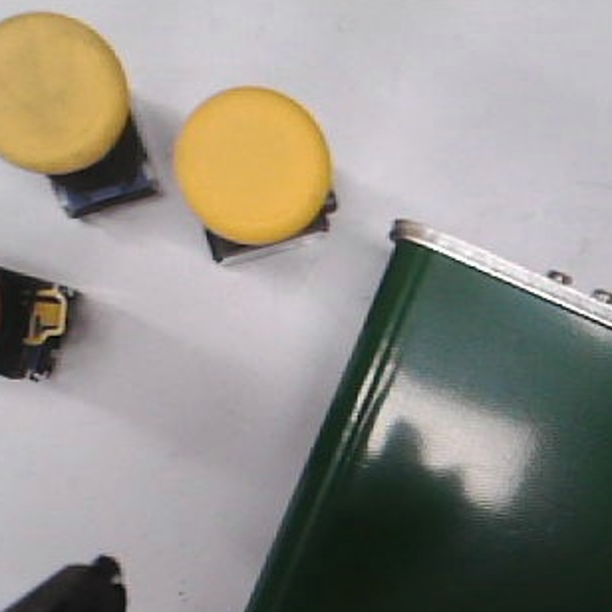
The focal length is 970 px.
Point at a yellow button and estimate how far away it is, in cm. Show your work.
Pixel: (46, 84)
Endpoints: (46, 12), (46, 173)
Span in pixels = 173 - 12 = 161 px
Actual span ≈ 3.8 cm
Depth = focal length · actual span / span in pixels = 970 · 3.8 / 161 = 22.9 cm
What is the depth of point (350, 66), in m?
0.32
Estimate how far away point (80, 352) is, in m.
0.31
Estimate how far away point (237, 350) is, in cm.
31.7
